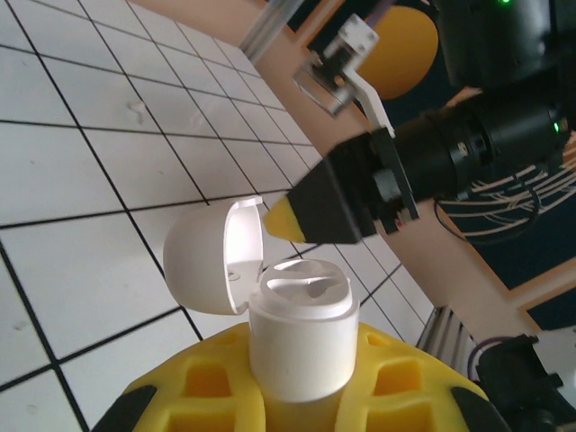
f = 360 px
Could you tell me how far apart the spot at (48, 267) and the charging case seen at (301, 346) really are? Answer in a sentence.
In the real scene, the spot at (48, 267) and the charging case seen at (301, 346) are separated by 24.5 centimeters, point to point.
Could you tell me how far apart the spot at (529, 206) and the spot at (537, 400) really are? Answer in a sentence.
In the real scene, the spot at (529, 206) and the spot at (537, 400) are separated by 39.4 centimeters, point to point.
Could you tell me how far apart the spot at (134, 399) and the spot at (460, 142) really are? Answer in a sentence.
In the real scene, the spot at (134, 399) and the spot at (460, 142) are separated by 22.4 centimeters, point to point.
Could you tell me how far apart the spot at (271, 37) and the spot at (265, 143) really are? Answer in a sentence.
In the real scene, the spot at (271, 37) and the spot at (265, 143) are separated by 37.3 centimeters, point to point.
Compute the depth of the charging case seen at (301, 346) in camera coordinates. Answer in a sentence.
The charging case seen at (301, 346) lies at roughly 5.9 centimeters from the camera.
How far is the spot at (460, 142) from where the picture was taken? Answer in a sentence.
Looking through the camera, the spot at (460, 142) is about 22.1 centimeters away.
